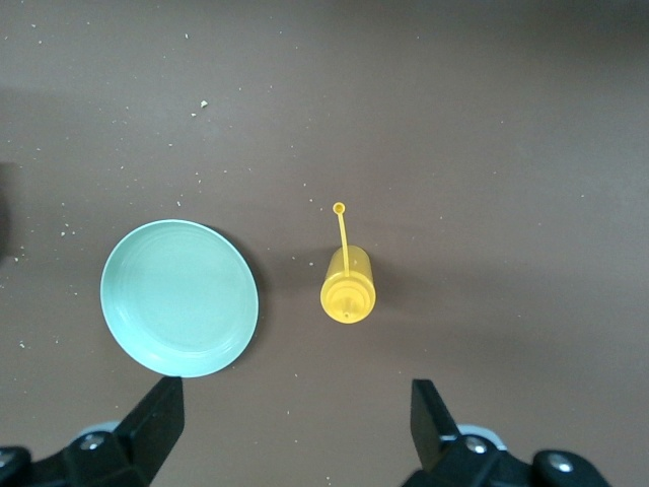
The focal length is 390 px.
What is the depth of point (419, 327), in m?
0.48
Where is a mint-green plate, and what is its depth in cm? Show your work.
Pixel: (178, 289)
Opposite edges: (100, 298), (258, 298)
Apparent size = 258 - 100 = 158 px
True size ≈ 19.7 cm
Distance = focal length · true size / apparent size = 390 · 19.7 / 158 = 48.6 cm
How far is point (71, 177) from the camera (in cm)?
48.7
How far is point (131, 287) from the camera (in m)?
0.49
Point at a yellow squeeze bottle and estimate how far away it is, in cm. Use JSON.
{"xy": [348, 294], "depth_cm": 33.1}
